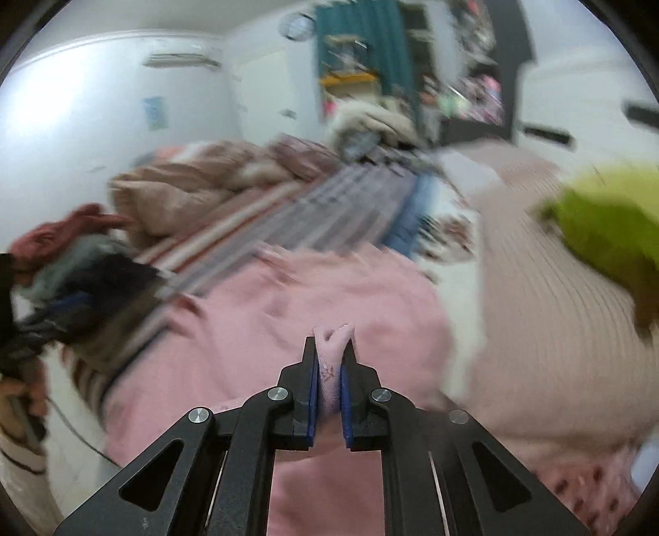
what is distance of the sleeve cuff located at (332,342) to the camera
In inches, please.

Close to 4.3in.

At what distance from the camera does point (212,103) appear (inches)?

It's roughly 98.7in from the lens.

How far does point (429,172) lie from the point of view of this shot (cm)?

Its depth is about 98.0cm.

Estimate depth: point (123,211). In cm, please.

It's 60.1cm away.

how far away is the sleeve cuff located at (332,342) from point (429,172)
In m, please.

Around 1.110m, point to point.

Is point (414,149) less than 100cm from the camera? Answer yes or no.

no

